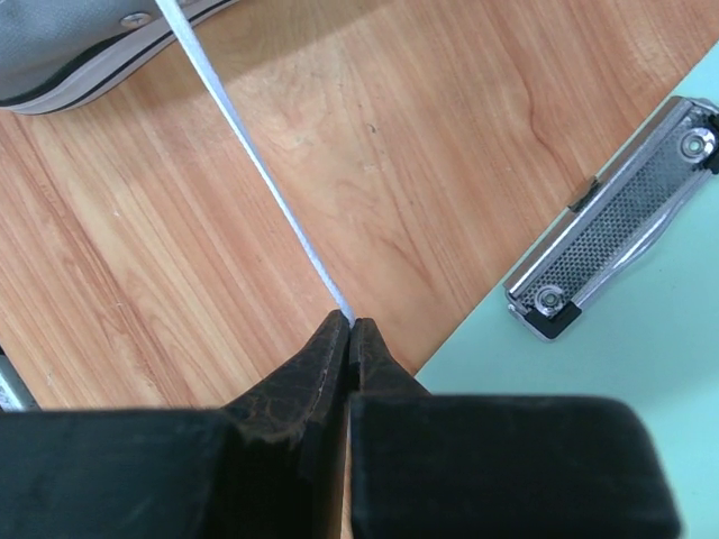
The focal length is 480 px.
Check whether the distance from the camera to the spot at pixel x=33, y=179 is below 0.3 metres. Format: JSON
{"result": true}
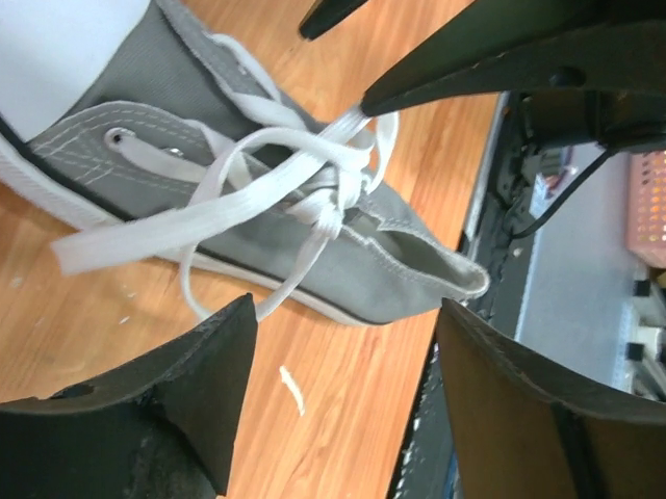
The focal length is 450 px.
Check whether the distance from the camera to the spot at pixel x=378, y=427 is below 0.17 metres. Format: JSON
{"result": false}
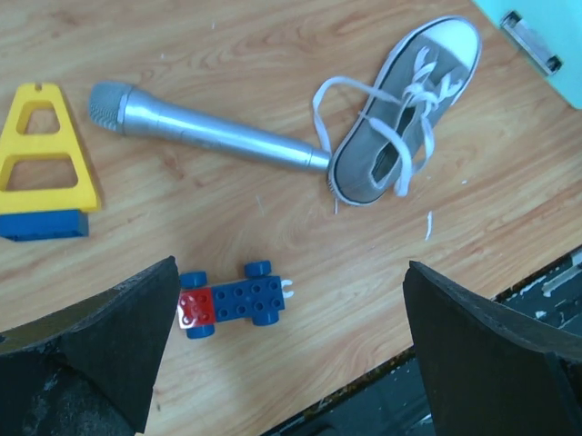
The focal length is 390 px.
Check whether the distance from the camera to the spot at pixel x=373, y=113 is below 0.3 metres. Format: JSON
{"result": false}
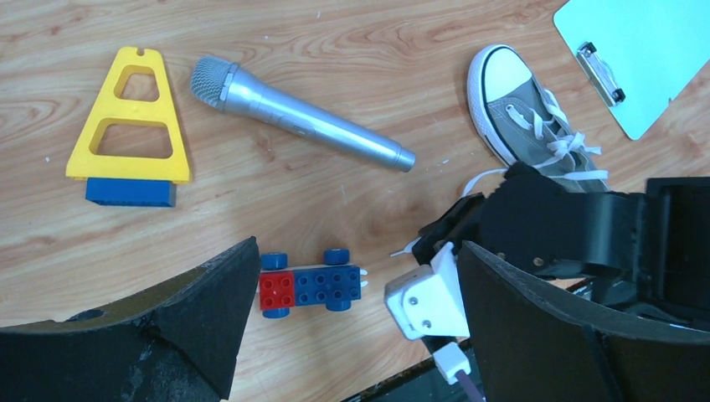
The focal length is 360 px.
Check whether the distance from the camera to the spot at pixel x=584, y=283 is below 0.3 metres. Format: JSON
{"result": false}
